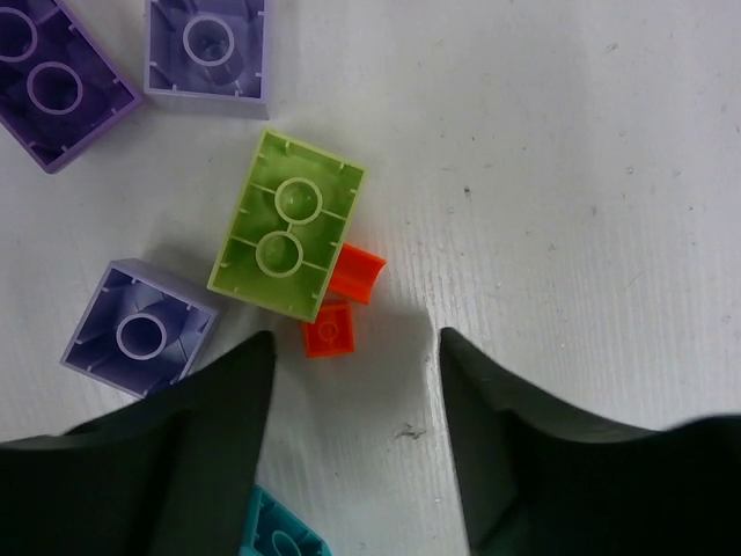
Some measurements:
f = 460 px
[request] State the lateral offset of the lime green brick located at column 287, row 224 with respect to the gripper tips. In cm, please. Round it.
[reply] Left 2 cm
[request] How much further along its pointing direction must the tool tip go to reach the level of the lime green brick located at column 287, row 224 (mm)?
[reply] Around 18 mm
